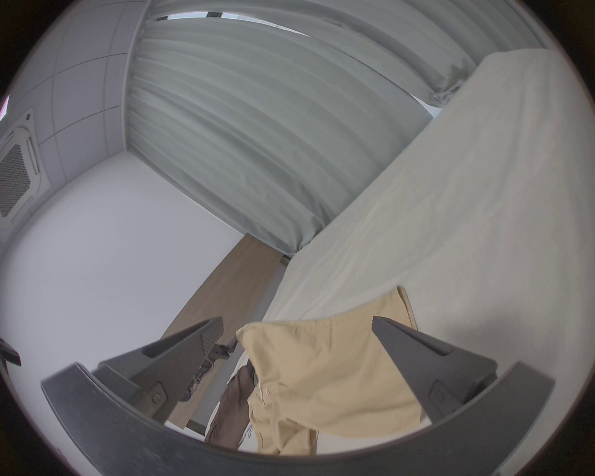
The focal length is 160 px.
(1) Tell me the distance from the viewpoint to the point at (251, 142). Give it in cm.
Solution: The point at (251, 142) sits about 93.4 centimetres away.
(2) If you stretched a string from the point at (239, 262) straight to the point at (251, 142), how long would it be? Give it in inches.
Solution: About 34.8 inches, straight-line.
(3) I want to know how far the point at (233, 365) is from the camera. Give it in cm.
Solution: Its depth is about 79.4 centimetres.
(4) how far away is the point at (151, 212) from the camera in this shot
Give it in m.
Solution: Maybe 1.128 metres.
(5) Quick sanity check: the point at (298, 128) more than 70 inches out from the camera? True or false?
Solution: False
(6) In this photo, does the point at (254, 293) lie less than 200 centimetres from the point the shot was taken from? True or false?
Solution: True
